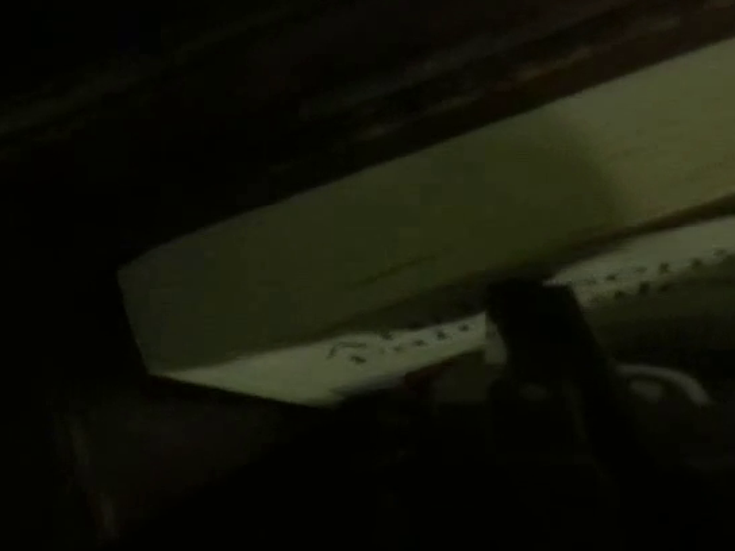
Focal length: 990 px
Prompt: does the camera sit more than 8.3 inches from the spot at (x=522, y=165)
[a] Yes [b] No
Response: [b]

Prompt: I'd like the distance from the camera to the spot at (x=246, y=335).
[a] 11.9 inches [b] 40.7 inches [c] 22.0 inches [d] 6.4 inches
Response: [d]

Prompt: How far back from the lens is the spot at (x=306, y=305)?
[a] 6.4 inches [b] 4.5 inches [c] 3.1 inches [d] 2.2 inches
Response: [a]

